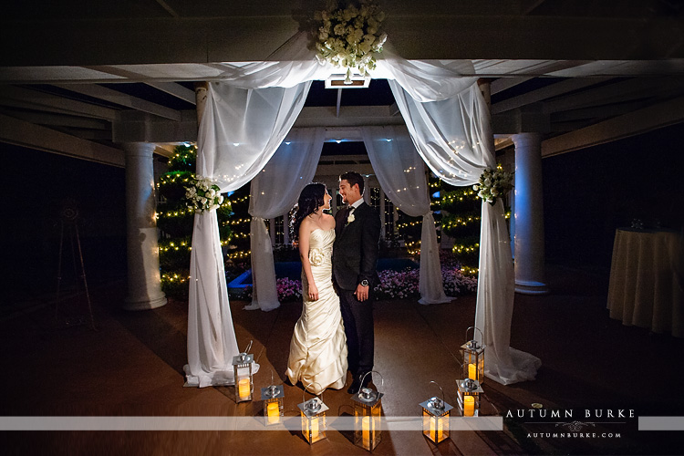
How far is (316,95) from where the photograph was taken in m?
5.13

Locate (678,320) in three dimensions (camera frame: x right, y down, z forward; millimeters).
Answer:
(3638, 1002, 3650)

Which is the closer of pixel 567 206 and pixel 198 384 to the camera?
pixel 198 384

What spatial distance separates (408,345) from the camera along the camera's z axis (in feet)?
12.9

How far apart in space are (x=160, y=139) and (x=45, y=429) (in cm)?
454

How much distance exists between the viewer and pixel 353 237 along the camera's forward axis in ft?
9.62

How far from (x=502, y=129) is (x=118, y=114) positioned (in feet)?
21.5

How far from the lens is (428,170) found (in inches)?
328

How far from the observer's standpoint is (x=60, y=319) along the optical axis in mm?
5391

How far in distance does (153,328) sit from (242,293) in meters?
1.98

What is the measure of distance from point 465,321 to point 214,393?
11.0ft

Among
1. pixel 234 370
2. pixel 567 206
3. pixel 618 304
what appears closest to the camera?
pixel 234 370

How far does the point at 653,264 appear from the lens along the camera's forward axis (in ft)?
12.6

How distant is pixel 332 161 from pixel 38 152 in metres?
7.86

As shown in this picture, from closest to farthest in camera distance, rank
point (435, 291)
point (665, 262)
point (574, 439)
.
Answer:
point (574, 439) → point (665, 262) → point (435, 291)

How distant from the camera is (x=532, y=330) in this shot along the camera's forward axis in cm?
421

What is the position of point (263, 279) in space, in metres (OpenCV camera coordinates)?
(-1.33, 0.87, 5.70)

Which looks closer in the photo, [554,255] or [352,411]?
[352,411]

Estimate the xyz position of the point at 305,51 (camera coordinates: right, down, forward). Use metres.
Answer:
(-0.28, -1.39, 2.66)

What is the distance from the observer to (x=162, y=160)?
10.4 m

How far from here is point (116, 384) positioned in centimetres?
322

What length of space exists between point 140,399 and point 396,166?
4.65m

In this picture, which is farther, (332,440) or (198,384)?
(198,384)
